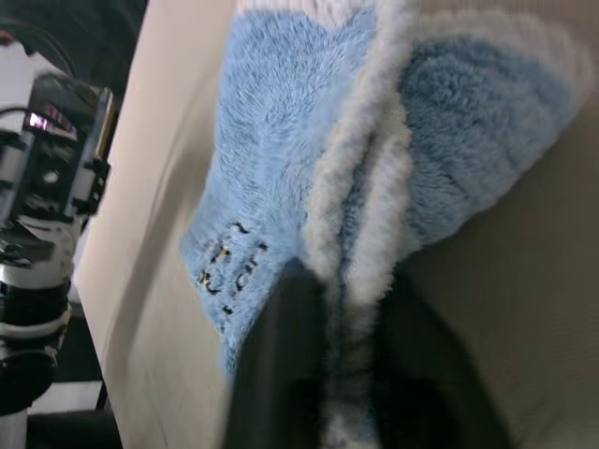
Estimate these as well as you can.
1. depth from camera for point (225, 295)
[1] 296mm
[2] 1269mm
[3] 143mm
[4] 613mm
[3]
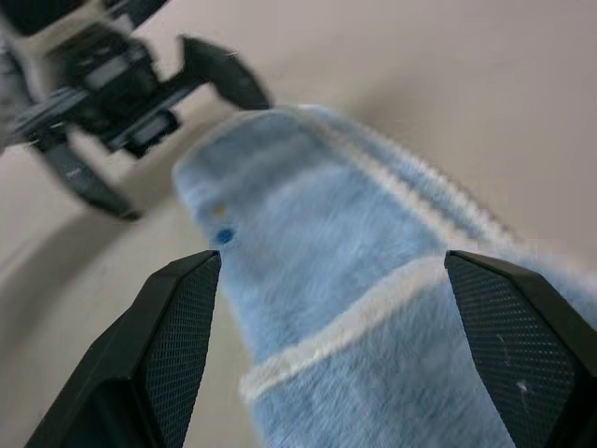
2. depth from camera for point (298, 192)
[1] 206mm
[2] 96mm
[1]
